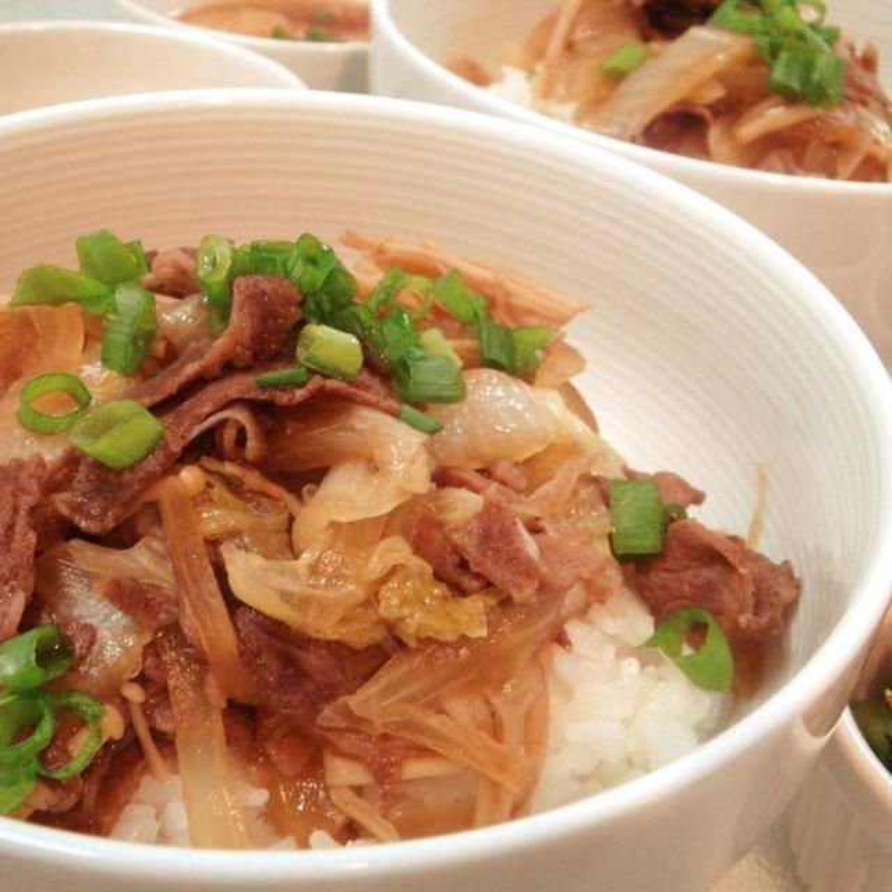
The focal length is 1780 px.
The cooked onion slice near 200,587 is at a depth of 25.5 cm.
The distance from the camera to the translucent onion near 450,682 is 25.9 cm.
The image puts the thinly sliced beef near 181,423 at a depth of 25.9 cm.
